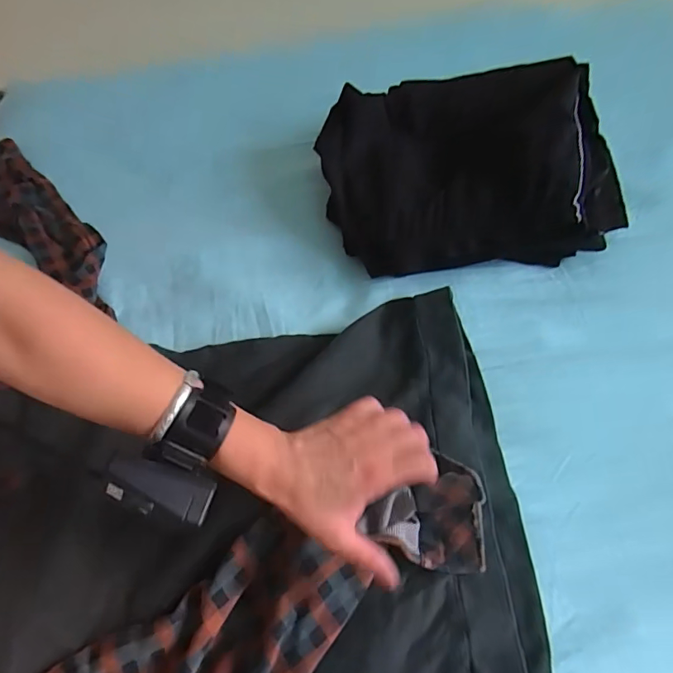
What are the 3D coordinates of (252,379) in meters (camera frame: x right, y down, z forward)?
(-0.085, 0.043, 0.498)

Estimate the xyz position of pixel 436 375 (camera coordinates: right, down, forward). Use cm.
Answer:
(10.0, 4.0, 49.3)

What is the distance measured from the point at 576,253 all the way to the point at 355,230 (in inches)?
10.46

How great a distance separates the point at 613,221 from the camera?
1.814 ft

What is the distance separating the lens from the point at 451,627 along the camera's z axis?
1.285 feet

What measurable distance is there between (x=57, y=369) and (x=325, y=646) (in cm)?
29.1

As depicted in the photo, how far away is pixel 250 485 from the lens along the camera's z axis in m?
0.35

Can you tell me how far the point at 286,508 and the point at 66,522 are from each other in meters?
0.25

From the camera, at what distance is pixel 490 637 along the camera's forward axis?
382 millimetres

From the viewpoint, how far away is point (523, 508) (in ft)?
1.45

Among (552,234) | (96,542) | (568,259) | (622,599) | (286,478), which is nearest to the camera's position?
(286,478)

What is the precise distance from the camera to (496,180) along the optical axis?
0.55 meters

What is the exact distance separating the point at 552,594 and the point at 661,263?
408 mm

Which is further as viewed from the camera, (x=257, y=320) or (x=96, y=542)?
(x=257, y=320)

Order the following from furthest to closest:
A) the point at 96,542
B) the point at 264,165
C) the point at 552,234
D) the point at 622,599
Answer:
1. the point at 264,165
2. the point at 552,234
3. the point at 96,542
4. the point at 622,599

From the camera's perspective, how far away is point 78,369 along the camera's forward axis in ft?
0.98

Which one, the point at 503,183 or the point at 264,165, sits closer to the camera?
the point at 503,183

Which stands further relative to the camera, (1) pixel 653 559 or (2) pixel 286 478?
(1) pixel 653 559

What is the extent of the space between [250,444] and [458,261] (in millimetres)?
336

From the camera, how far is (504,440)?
0.48m

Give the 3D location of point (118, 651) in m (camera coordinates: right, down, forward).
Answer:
(-0.174, 0.251, 0.390)

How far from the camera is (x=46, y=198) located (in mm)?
652

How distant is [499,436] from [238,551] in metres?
0.27
